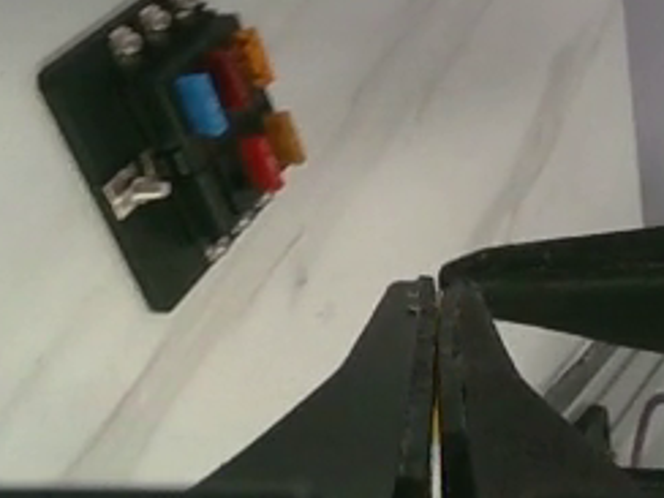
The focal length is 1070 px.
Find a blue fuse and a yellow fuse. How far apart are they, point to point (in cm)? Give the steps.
Blue fuse: at (200, 99), depth ≈ 31.1 cm
Yellow fuse: at (284, 134), depth ≈ 34.4 cm
Gap across the image ≈ 2.2 cm
Depth gap = 34.4 - 31.1 = 3.3 cm
Total distance = √(gap across the image² + depth gap²) = √(2.2² + 3.3²) = 4.0 cm
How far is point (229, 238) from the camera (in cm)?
35.4
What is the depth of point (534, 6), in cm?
59.9
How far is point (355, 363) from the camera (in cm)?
11.0
